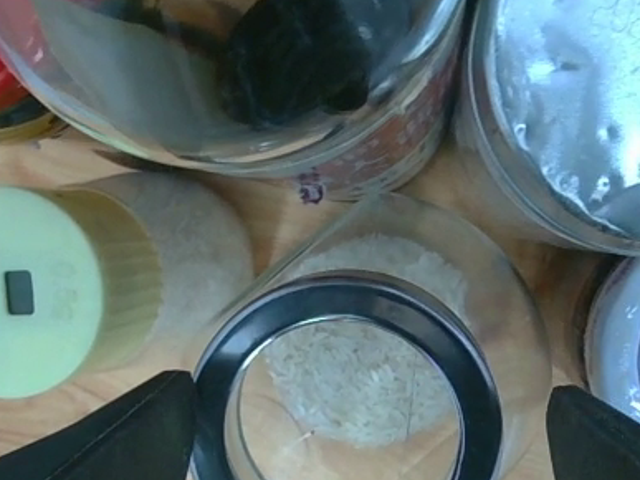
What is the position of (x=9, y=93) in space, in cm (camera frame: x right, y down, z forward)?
(-5.4, -2.5, 13.1)

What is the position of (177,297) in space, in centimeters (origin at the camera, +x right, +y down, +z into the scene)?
(-3.7, 1.6, 19.3)

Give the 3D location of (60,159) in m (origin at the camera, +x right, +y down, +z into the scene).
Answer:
(-0.093, -0.028, 0.267)

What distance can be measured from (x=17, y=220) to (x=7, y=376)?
0.034 m

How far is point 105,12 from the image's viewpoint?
91mm

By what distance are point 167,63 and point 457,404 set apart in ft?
0.266

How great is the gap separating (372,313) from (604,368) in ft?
0.181

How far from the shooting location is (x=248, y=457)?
0.152 metres

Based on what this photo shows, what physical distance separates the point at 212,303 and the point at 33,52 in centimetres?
14.1

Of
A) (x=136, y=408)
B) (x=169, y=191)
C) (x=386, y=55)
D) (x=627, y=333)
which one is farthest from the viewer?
(x=169, y=191)

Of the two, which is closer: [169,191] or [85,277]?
[85,277]

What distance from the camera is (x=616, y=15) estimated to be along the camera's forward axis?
96 mm

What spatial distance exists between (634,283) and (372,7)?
9.0 cm

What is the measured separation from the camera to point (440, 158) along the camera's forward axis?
240 mm

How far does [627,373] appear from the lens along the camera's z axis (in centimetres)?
14.8

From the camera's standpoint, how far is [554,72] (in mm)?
98

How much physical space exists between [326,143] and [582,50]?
3.7 centimetres

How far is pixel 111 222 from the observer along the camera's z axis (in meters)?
0.166

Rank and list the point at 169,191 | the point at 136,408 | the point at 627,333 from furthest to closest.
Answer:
the point at 169,191 > the point at 627,333 > the point at 136,408

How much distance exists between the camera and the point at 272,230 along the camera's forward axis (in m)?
0.256

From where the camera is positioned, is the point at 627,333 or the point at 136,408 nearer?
the point at 136,408

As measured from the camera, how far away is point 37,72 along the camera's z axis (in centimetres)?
9.1

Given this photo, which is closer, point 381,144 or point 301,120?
point 301,120
